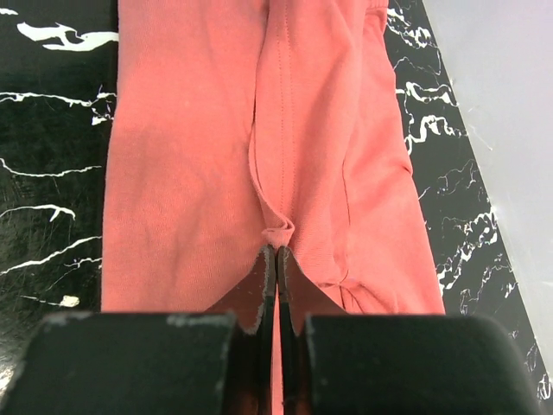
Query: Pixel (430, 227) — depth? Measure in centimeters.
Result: 32.3 cm.
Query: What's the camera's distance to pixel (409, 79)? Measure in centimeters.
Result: 35.3 cm.
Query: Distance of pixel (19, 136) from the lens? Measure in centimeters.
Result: 14.2 cm.
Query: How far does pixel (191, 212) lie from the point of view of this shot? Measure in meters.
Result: 0.170 m.
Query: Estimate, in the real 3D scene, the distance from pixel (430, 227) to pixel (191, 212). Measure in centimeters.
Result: 24.3 cm.
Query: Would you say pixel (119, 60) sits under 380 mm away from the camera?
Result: Yes.
